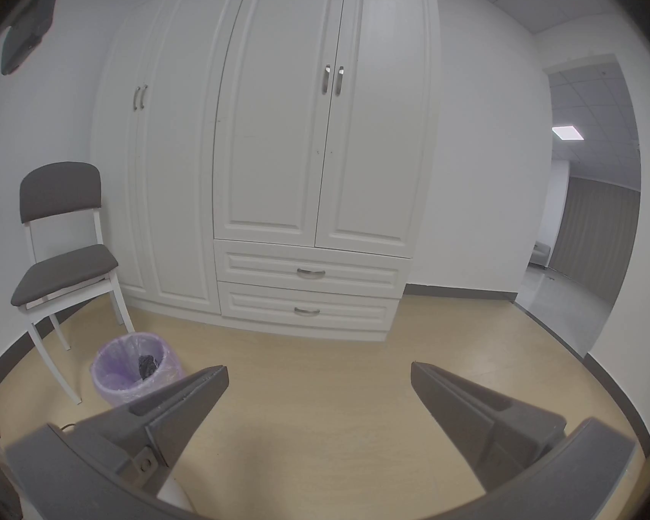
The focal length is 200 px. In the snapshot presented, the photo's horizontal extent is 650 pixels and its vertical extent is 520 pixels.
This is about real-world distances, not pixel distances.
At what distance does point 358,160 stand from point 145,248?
984mm

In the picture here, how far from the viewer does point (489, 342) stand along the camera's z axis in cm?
95.3

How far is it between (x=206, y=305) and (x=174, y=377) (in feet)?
1.647

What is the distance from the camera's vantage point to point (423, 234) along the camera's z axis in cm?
130.3

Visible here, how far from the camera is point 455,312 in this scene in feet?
4.172

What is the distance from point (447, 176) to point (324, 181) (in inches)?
40.31

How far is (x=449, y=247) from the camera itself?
134.9cm

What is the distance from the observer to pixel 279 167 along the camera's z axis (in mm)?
634

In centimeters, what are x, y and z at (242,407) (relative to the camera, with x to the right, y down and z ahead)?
(-26.8, 48.1, 51.2)

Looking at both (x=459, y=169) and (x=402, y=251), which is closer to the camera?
(x=402, y=251)

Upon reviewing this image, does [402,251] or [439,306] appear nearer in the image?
[402,251]

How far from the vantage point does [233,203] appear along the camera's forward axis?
66.6 cm

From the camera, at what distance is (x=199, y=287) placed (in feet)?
2.549

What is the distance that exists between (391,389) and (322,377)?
0.275 metres

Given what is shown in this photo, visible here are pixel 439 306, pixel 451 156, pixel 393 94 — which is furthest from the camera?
pixel 439 306

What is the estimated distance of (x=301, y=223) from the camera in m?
0.706

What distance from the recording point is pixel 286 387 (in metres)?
0.622

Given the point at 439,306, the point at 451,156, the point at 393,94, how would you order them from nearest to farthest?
the point at 393,94
the point at 451,156
the point at 439,306

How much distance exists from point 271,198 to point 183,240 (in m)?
0.419

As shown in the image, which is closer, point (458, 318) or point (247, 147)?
point (247, 147)

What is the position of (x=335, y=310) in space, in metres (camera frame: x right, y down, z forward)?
(0.048, 0.220, 0.835)

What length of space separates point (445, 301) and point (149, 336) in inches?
70.50

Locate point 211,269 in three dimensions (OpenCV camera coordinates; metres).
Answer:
(-0.475, 0.039, 0.751)
